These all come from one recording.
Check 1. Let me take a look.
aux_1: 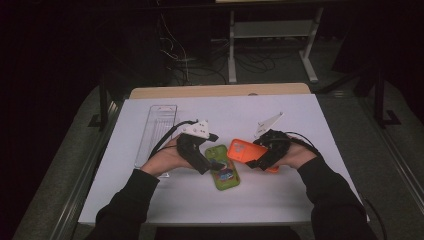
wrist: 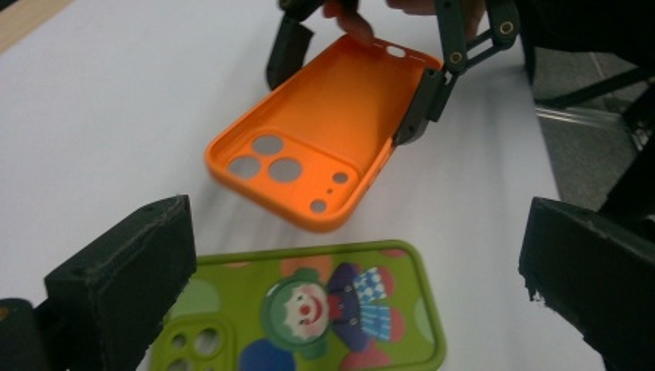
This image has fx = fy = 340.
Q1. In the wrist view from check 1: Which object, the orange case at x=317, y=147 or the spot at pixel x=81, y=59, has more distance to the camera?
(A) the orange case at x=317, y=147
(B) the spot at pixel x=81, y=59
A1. (B) the spot at pixel x=81, y=59

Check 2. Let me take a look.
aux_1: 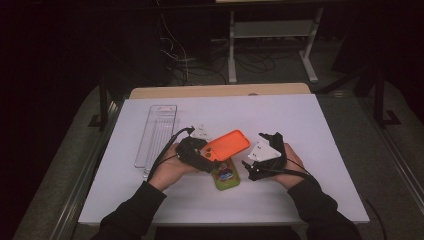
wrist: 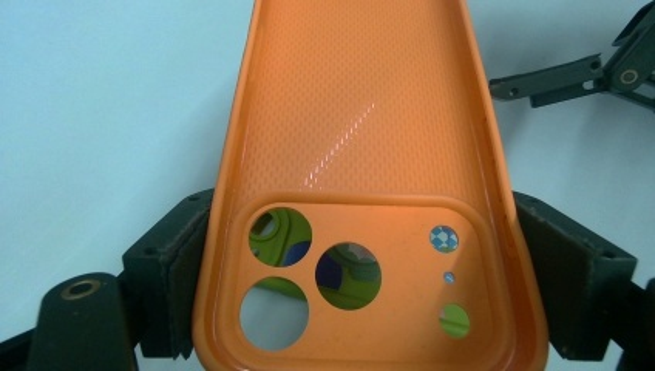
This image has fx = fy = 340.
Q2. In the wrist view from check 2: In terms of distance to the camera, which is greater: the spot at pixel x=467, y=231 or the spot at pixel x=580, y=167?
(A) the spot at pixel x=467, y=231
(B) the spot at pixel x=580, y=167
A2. (B) the spot at pixel x=580, y=167

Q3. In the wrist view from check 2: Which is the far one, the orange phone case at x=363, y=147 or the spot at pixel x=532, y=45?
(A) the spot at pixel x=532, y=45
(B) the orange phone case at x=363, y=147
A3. (A) the spot at pixel x=532, y=45

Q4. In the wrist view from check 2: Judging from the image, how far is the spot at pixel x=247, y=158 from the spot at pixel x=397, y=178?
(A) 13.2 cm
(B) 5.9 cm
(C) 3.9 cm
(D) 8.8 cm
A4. (C) 3.9 cm

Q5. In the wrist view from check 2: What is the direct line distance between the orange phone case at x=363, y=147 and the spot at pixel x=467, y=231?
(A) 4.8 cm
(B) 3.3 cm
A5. (B) 3.3 cm

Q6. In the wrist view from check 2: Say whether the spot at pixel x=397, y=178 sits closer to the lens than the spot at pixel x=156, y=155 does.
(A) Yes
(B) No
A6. (A) Yes

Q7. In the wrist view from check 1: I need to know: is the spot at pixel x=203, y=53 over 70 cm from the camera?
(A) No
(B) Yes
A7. (A) No

